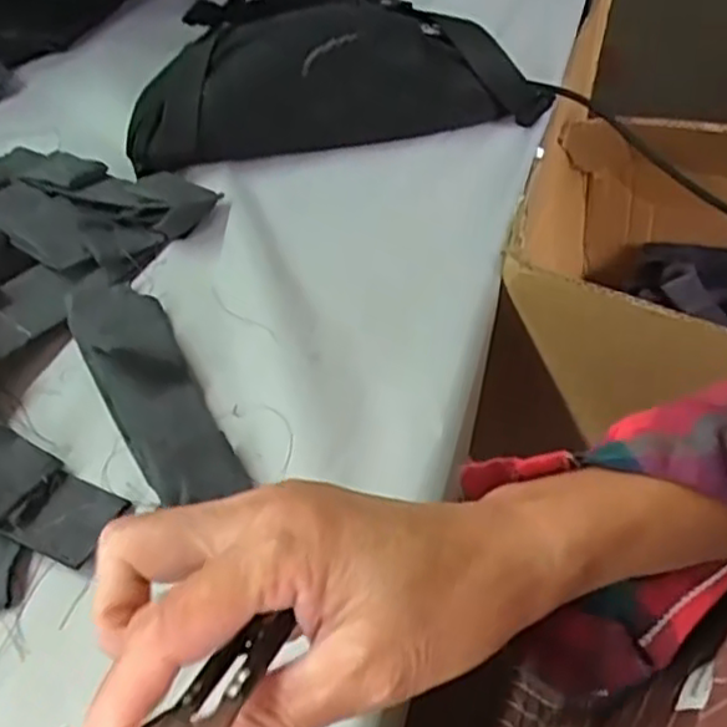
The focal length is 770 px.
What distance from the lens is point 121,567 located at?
0.736ft

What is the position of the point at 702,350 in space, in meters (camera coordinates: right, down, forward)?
(0.193, -0.007, 0.438)

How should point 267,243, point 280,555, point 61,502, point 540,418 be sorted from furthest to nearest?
1. point 540,418
2. point 267,243
3. point 61,502
4. point 280,555

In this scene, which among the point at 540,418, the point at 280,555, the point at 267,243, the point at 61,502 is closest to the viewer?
the point at 280,555

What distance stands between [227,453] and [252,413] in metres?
0.035

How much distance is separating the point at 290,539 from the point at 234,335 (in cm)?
28.1

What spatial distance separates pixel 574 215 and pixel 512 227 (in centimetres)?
50.3

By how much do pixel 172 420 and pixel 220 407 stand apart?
3.7cm

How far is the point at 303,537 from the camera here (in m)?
0.209

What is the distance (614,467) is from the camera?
26.4 cm

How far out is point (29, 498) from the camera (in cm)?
40.5

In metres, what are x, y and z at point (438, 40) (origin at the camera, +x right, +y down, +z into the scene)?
(0.055, -0.236, 0.562)

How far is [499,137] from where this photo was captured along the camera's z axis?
0.575m

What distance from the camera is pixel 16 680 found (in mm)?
359

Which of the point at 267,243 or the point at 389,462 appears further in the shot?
the point at 267,243

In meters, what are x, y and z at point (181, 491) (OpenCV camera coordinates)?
(-0.090, 0.063, 0.385)

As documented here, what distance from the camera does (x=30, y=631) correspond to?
0.371 meters

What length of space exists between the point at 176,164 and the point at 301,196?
0.322ft

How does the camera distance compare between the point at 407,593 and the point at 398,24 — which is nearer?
the point at 407,593

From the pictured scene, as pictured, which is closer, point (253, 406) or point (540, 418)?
point (253, 406)

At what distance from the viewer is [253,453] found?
0.426 meters

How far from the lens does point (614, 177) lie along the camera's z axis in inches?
35.14

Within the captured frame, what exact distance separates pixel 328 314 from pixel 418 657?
0.308 m
